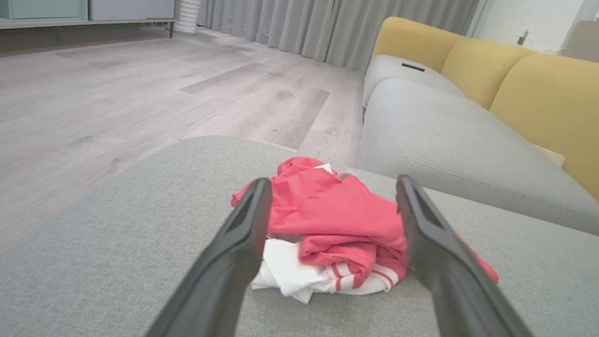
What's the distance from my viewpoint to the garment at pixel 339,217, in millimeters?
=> About 279 mm.
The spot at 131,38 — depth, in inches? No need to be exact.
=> Depth: 100 in.
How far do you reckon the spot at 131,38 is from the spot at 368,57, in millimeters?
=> Just about 2366 mm.
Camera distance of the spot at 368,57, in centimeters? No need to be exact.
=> The camera is 361 cm from the spot at 368,57.
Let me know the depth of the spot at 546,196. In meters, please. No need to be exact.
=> The spot at 546,196 sits about 0.67 m away.
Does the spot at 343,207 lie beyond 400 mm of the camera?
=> No.
